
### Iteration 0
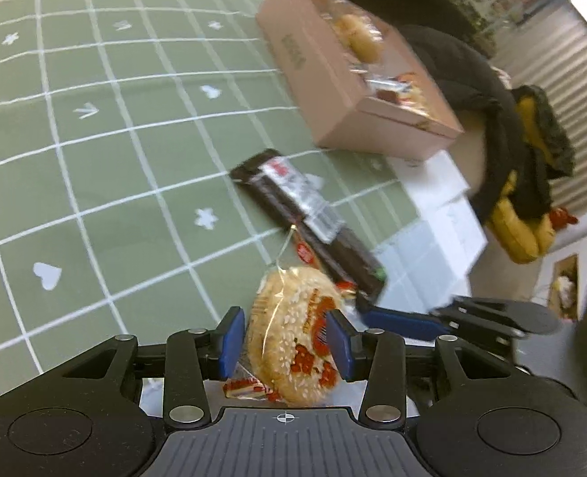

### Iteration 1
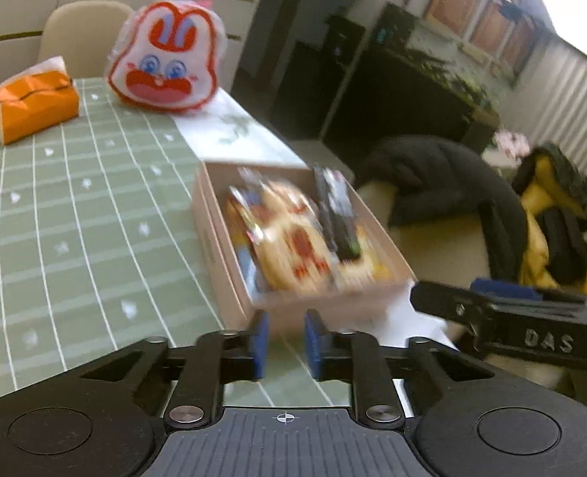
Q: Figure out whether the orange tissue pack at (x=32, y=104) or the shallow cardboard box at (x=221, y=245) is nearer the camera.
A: The shallow cardboard box.
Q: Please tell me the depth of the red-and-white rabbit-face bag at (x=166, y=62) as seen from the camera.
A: Approximately 48.3 cm.
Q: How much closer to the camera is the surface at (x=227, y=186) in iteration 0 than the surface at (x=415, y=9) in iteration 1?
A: 176.4 cm.
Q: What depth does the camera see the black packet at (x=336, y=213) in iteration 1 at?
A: Approximately 40.0 cm.
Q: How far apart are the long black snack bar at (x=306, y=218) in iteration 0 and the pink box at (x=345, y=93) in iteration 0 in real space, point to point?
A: Approximately 10.9 cm.
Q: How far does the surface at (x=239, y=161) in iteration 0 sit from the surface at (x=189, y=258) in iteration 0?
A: Approximately 8.1 cm.
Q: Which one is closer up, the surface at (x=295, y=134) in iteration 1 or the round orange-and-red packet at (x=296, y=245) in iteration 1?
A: The round orange-and-red packet at (x=296, y=245) in iteration 1.
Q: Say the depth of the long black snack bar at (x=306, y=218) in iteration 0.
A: Approximately 22.8 cm.
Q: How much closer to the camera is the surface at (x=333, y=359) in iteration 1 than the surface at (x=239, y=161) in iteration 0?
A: 12.8 cm.
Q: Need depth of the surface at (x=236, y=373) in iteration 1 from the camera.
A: Approximately 9.3 cm.
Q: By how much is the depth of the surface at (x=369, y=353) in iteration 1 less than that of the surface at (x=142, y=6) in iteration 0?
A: 14.5 cm.
